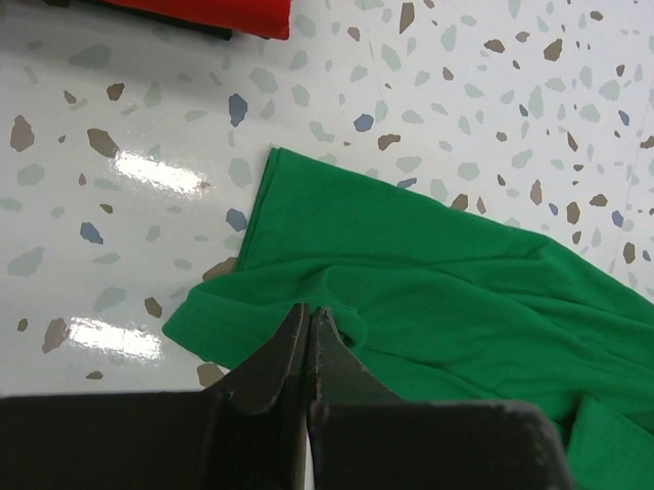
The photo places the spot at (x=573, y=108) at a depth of 33.8 cm.
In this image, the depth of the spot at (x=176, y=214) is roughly 25.2 cm.
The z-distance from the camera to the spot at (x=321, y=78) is 28.0 cm.
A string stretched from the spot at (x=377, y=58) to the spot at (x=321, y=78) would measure 4.7 cm.
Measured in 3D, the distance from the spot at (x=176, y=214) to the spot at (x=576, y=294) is 31.0 cm.
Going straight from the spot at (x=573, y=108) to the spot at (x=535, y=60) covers 5.3 cm.
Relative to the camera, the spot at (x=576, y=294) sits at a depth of 31.9 cm.
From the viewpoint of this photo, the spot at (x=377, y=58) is 29.1 cm away.
